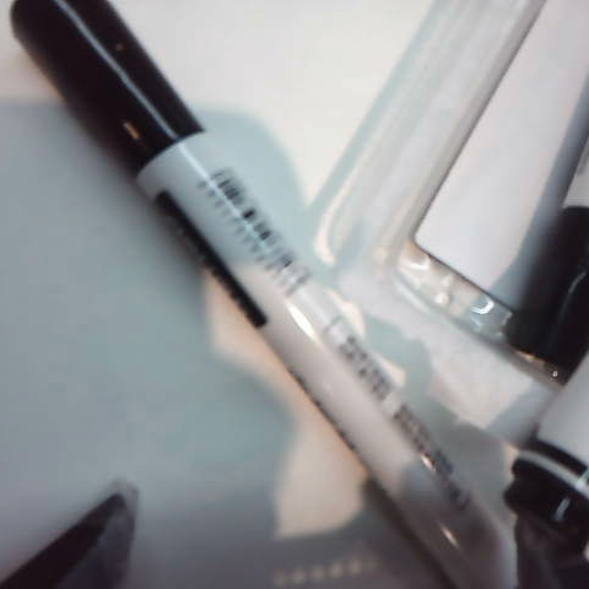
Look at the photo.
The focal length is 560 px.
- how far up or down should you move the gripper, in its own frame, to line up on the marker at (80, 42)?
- 72 millimeters up
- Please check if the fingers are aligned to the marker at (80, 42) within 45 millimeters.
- Nope
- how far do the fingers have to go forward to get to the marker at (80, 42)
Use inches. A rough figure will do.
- About 1 inch
